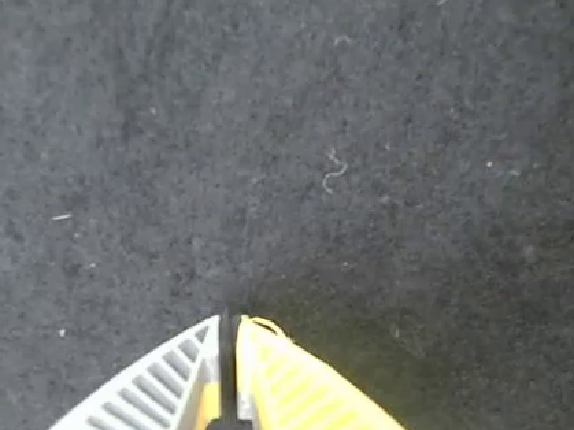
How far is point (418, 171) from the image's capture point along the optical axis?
0.384 feet

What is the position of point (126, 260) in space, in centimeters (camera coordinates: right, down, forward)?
(-3.1, 0.9, 12.0)

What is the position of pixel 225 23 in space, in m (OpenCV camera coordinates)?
(-0.011, -0.033, 0.110)

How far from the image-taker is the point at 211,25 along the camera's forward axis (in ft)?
0.361

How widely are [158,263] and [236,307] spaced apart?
18 millimetres

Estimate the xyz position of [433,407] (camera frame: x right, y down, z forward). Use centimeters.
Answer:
(3.0, 4.0, 12.9)

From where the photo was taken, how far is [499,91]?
0.373 feet

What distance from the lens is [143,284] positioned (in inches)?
4.79

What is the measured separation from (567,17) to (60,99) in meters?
0.090

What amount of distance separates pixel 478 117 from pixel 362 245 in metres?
0.031

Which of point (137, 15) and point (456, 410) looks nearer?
point (137, 15)

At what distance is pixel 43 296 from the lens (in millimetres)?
122

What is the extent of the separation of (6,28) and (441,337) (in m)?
0.100

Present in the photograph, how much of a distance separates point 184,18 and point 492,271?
0.074m

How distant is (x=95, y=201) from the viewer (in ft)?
0.386

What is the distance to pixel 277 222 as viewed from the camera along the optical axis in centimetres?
11.9

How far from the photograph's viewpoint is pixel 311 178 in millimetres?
117

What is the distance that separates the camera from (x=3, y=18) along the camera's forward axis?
0.358 feet
